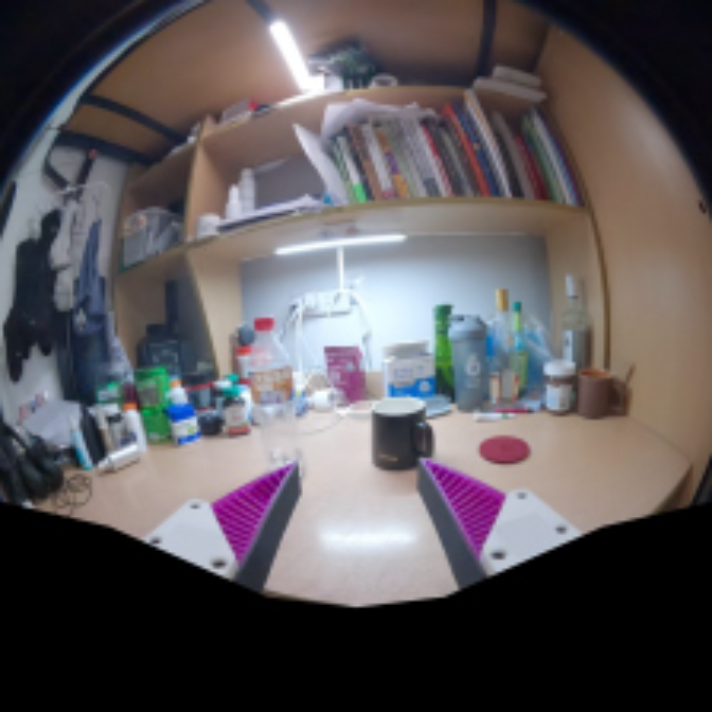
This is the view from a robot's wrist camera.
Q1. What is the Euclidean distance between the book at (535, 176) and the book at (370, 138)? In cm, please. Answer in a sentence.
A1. The distance of the book at (535, 176) from the book at (370, 138) is about 41.2 centimeters.

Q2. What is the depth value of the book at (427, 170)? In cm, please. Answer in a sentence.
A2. The book at (427, 170) appears at a camera distance of 51.2 centimeters.

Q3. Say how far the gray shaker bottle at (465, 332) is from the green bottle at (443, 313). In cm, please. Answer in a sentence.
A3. In the real scene, the gray shaker bottle at (465, 332) and the green bottle at (443, 313) are separated by 11.6 centimeters, point to point.

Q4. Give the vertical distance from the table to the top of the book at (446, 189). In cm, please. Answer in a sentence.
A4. Measured up from the table, the highest point of the book at (446, 189) is at 70.9 centimeters.

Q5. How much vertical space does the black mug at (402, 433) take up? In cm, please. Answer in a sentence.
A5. The black mug at (402, 433) stands 9.5 centimeters high.

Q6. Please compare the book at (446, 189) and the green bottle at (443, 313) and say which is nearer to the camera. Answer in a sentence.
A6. Of the two, the book at (446, 189) and the green bottle at (443, 313), the one nearest the camera is the book.

